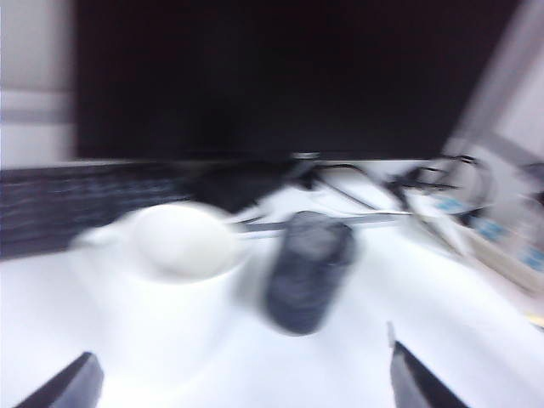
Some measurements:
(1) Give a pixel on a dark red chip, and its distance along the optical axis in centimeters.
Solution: I can't spot any dark red chip.
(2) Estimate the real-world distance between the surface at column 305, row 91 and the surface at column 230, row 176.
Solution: 15.0 centimeters
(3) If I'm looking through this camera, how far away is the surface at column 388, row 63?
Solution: 46.5 centimeters
